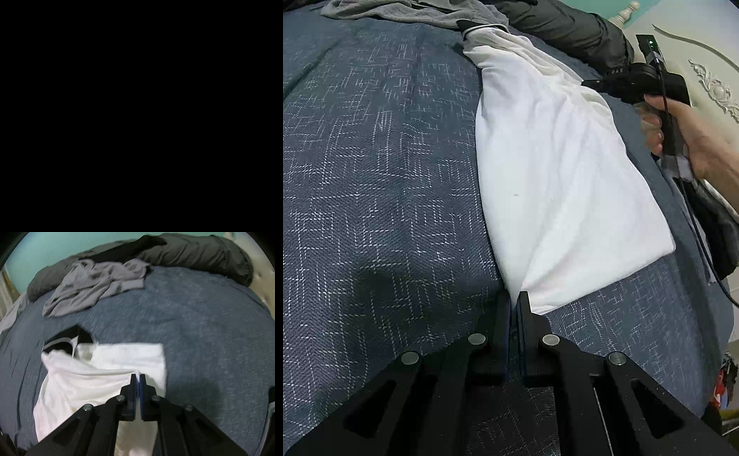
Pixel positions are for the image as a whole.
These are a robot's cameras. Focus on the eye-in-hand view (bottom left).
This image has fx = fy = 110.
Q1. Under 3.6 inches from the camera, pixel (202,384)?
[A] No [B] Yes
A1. A

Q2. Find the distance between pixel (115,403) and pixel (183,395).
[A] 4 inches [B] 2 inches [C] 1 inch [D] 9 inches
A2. A

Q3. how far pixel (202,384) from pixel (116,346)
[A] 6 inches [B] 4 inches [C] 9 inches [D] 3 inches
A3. A

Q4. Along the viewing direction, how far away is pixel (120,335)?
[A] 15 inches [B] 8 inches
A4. B

